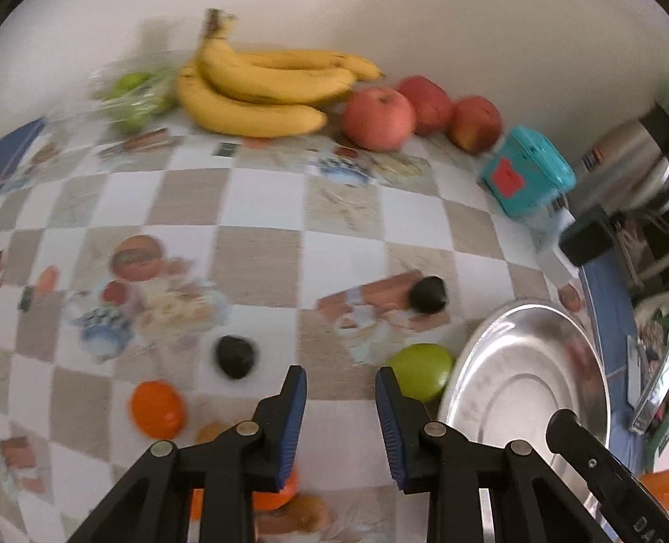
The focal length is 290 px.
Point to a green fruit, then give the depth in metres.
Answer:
(422, 371), 0.166 metres

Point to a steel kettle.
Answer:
(634, 169)

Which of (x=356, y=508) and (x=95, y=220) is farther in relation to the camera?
(x=95, y=220)

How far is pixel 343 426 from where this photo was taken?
16.7 centimetres

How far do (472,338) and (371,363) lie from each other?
0.236 feet

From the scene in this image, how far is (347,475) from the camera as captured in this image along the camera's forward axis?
15.2 cm

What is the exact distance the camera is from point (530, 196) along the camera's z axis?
0.257 metres

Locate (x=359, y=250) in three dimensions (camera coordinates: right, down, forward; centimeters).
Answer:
(2.0, -1.7, 22.5)

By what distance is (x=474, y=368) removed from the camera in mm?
194

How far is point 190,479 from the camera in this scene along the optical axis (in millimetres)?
54

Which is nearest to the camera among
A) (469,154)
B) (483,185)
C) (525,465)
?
(525,465)

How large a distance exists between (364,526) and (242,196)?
265mm

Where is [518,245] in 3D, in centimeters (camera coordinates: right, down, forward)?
(20.2, -3.3, 27.3)

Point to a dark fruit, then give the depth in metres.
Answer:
(235, 356), 0.156 metres

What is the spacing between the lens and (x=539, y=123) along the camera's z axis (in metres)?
0.353

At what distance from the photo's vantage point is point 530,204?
26.5cm

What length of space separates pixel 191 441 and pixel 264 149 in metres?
0.251

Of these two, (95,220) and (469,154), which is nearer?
(95,220)

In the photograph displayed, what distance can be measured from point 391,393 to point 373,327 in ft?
0.341

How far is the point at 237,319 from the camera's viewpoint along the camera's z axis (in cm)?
18.4
